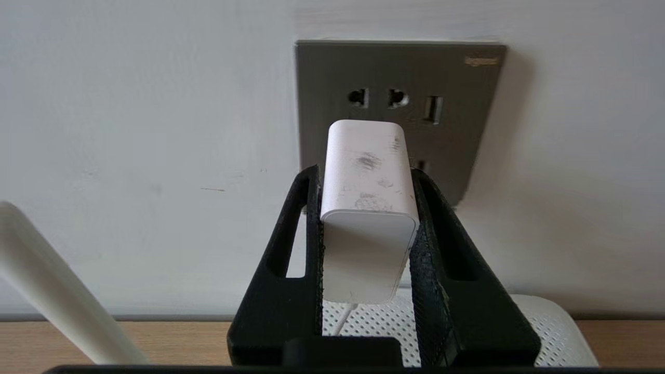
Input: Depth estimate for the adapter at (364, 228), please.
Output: 9.7 cm
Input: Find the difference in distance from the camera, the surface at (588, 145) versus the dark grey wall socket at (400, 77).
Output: 3.0 cm
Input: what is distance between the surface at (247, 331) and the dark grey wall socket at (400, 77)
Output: 11.2 cm
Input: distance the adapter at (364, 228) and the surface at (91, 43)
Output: 13.5 cm
